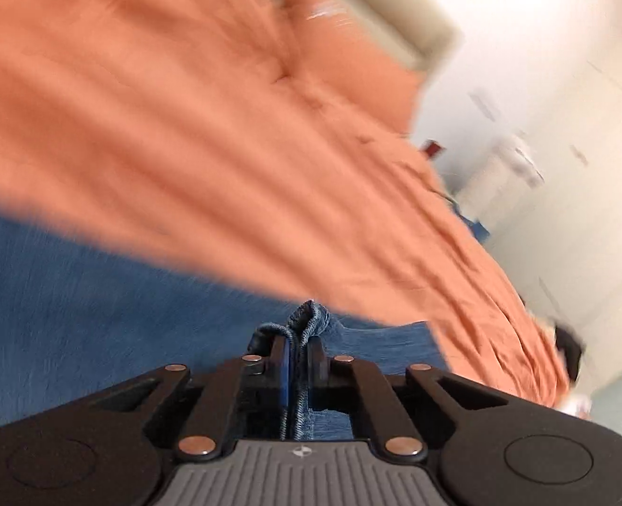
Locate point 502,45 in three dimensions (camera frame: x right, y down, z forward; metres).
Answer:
(1.057, -1.135, 1.460)

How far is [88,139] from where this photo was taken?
0.227 metres

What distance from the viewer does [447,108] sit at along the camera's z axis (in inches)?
65.62

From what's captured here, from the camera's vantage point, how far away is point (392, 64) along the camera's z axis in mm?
1108

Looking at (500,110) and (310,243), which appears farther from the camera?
(500,110)

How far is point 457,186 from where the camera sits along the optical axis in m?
2.184

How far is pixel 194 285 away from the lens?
22.6 centimetres

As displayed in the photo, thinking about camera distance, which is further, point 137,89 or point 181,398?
point 137,89

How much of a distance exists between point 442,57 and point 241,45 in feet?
3.496

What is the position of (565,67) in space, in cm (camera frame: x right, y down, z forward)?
(178.2, -129.8, 170.5)

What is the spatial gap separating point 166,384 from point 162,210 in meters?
0.191

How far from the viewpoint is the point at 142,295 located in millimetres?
194

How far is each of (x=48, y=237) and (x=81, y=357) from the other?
79 millimetres

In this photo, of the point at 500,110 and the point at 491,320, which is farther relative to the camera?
the point at 500,110

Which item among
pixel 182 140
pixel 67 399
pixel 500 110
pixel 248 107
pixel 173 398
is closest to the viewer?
pixel 173 398

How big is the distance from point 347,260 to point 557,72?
246.3cm

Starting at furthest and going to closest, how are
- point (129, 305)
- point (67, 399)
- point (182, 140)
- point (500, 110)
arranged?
point (500, 110)
point (182, 140)
point (129, 305)
point (67, 399)

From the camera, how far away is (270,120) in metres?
0.513

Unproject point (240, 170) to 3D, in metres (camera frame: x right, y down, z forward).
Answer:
(-0.074, -0.087, 0.357)

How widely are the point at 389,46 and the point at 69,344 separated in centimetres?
144.7

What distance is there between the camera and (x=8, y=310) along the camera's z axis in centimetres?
12.5

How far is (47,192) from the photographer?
18.1 cm

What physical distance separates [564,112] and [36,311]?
2.763 m
